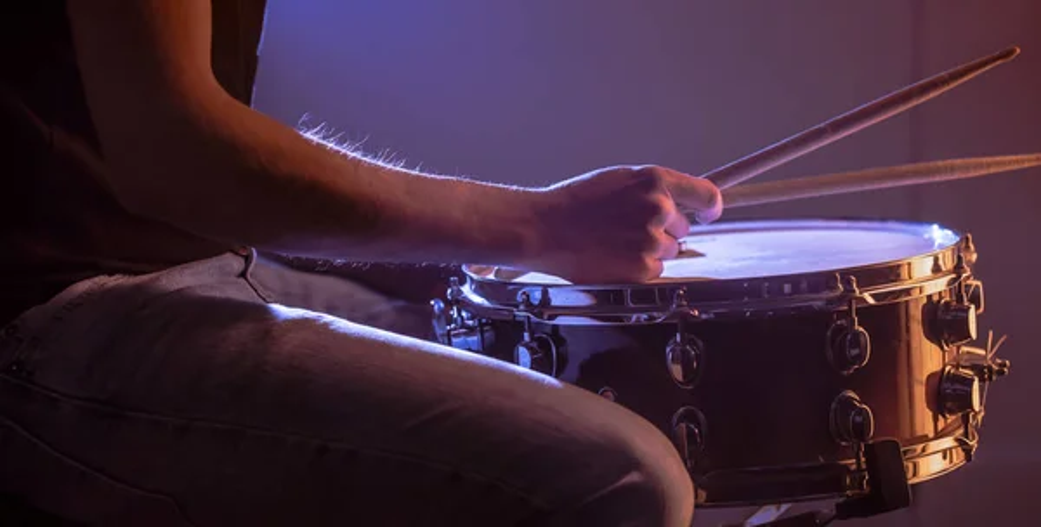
Does a 30 mm opening suffice to grasp the drumstick at (854, 120) across its width?
1. No
2. Yes
2
I need to know which is nearer the camera, the white drumhead or the snare drum.
1. the snare drum
2. the white drumhead
1
how long is the thing, the drum hoop at (722, 292)
1. 538 mm
2. 338 mm
2
length the snare drum please
1. 88 mm
2. 381 mm
3. 144 mm
4. 234 mm
2
